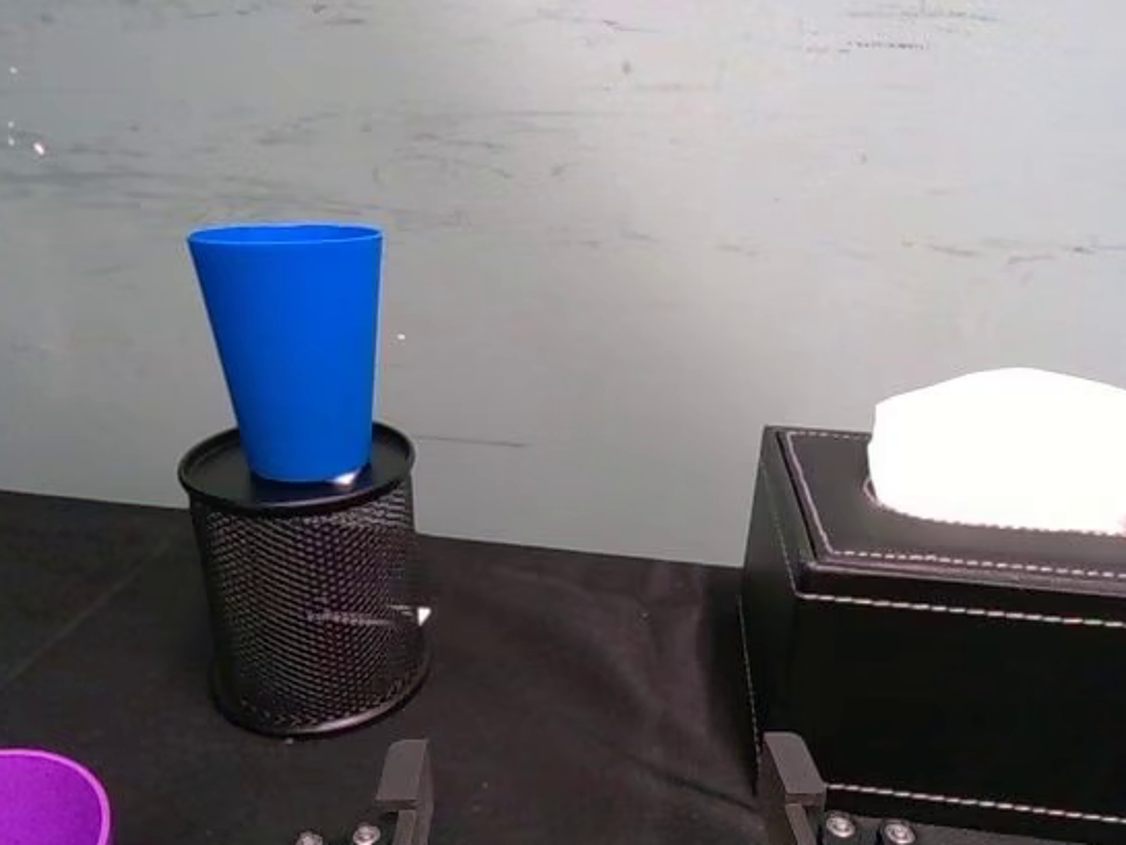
the blue cup @ (292, 290) breadth: 5 cm
the blue cup @ (292, 290) estimated length: 9 cm
